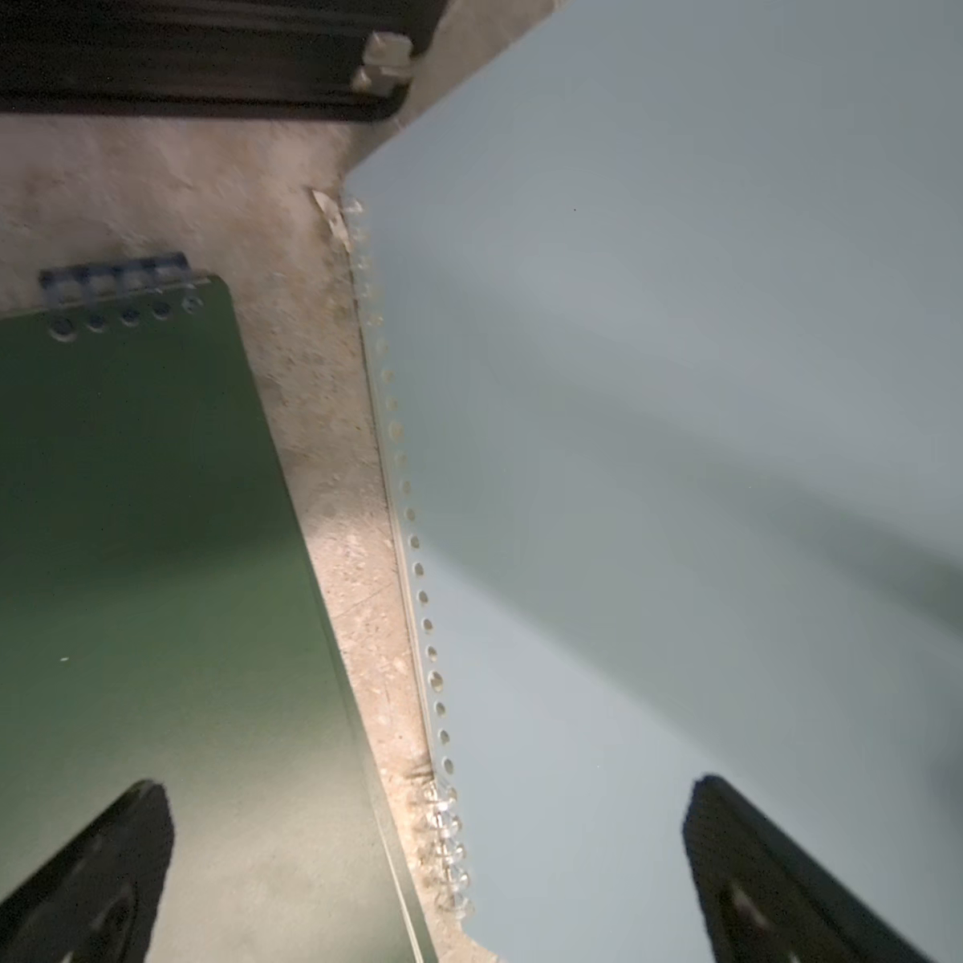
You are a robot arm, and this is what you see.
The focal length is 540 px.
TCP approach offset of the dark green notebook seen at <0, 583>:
6.9 centimetres
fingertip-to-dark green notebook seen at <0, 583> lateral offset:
left 12.7 centimetres
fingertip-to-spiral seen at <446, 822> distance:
12.8 centimetres
